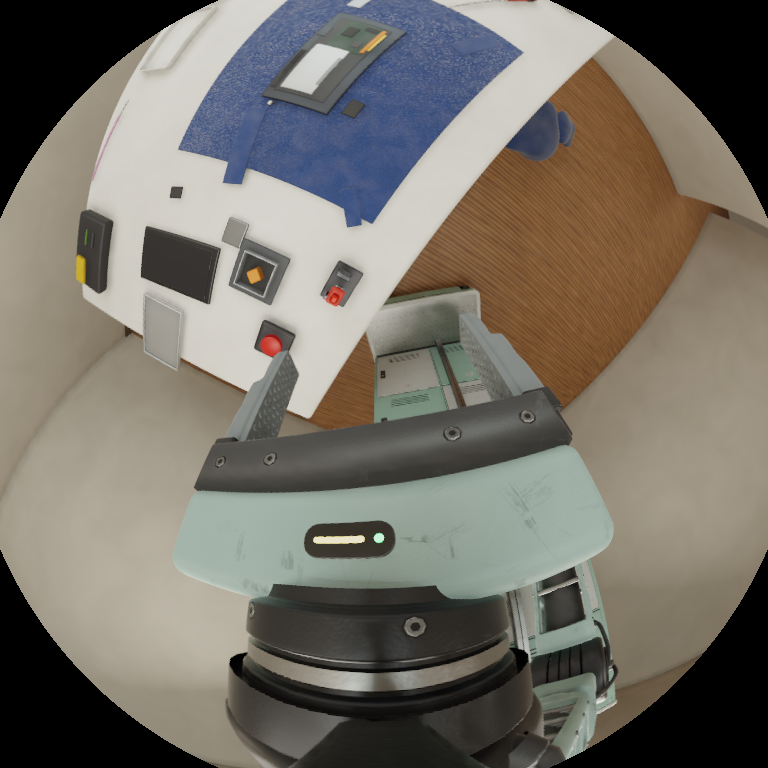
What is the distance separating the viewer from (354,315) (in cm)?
54.7

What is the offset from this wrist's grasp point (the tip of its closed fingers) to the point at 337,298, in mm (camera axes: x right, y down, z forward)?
(-74, -124, 263)

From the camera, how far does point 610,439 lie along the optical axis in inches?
52.10

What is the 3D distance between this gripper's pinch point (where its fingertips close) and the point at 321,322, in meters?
0.443

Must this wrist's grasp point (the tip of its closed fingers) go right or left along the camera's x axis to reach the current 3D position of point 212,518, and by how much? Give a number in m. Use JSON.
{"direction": "left", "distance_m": 0.040}

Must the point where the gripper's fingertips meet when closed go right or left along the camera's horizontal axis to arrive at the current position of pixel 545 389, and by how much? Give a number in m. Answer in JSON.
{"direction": "right", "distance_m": 0.064}

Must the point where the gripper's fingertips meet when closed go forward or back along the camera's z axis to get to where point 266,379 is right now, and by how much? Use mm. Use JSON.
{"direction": "back", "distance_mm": 25}

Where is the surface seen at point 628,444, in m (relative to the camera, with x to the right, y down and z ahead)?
(1.763, 0.436, 1.167)

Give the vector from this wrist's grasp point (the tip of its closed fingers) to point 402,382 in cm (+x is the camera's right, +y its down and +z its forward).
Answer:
(8.4, 1.7, 91.2)

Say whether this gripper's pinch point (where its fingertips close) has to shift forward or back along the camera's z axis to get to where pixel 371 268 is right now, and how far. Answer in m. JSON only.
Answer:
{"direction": "forward", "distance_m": 0.331}

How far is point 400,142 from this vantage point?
31.1cm

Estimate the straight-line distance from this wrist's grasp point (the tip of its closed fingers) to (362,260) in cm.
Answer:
39.4

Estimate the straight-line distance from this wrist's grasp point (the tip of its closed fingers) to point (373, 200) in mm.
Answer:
400

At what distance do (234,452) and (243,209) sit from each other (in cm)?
54.8

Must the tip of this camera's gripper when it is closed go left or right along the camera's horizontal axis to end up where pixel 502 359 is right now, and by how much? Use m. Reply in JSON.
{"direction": "right", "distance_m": 0.056}

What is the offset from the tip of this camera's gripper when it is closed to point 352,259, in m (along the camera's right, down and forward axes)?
(-0.058, -0.230, 0.317)

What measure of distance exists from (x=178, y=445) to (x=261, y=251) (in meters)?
1.313

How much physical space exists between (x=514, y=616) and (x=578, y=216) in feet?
5.749

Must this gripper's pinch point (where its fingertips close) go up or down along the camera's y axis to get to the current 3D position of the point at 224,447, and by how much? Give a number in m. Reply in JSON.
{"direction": "down", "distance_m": 0.045}

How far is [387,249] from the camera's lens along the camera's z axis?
0.457 m
